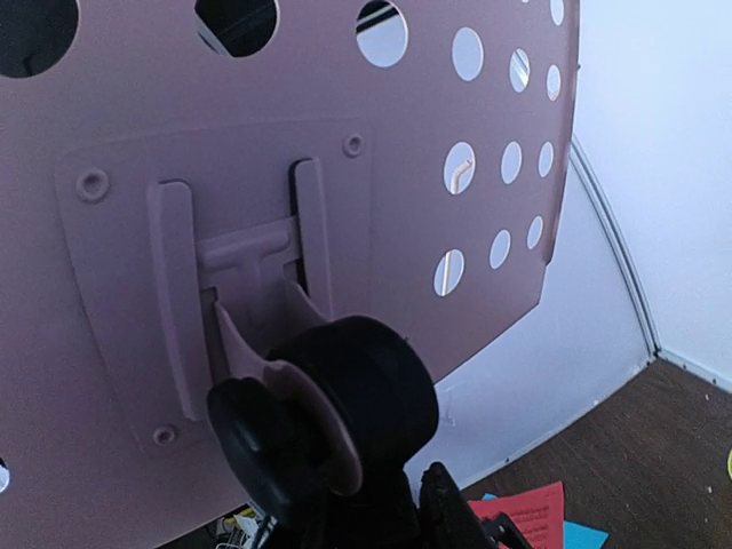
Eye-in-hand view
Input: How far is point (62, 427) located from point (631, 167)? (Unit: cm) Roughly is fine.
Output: 80 cm
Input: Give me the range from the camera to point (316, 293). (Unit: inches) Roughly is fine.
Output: 4 in
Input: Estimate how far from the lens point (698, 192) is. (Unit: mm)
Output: 450 mm
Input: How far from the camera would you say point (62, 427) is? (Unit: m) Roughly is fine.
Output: 0.07 m
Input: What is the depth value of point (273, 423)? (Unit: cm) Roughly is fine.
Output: 6 cm
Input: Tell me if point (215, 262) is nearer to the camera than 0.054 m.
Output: No
